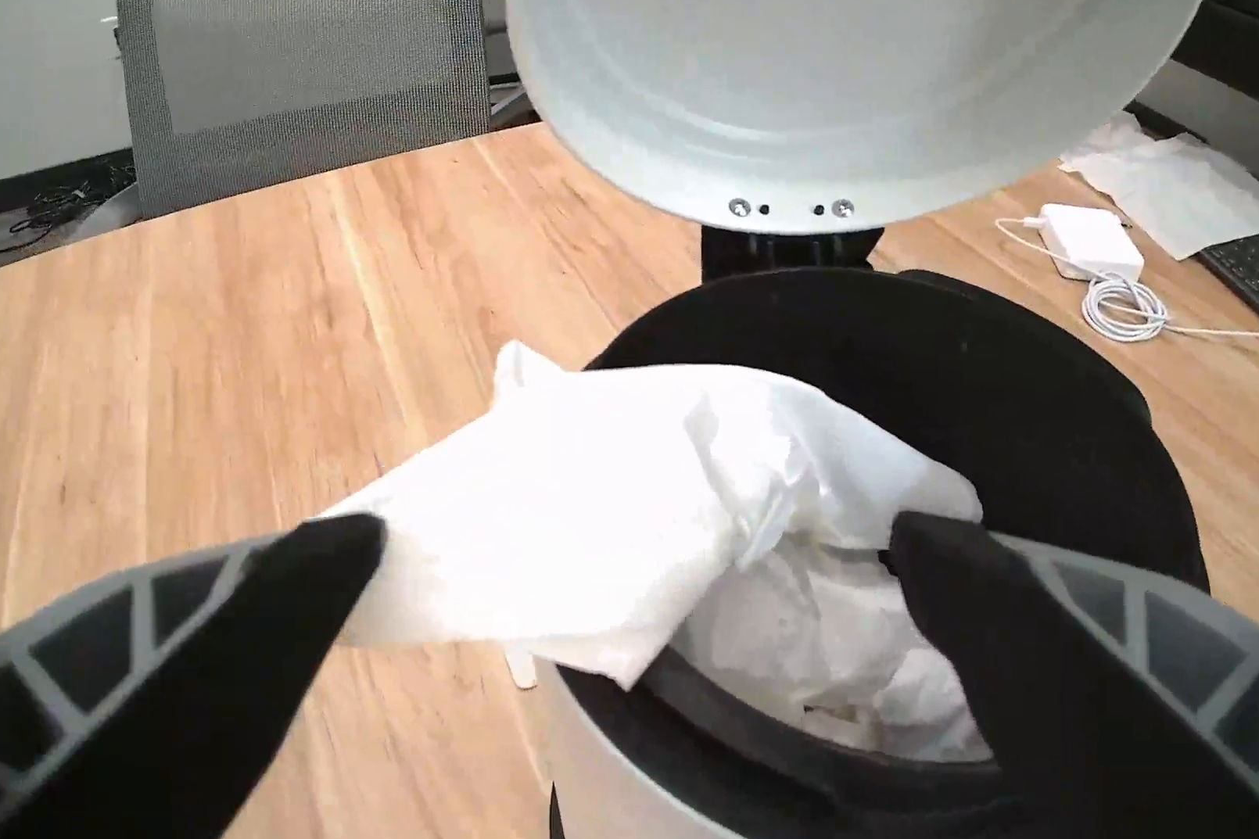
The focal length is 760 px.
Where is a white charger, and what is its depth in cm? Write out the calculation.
Pixel: (1088, 245)
Opposite edges: (1043, 239), (1137, 249)
Size in pixels = sqrt((1137 - 1043)^2 + (249 - 239)^2) = 95 px
True size ≈ 8.6 cm
Distance from the camera = focal length * true size / size in pixels = 760 * 8.6 / 95 = 68.8 cm
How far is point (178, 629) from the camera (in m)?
0.071
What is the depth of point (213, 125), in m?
0.903
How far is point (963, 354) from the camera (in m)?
0.225
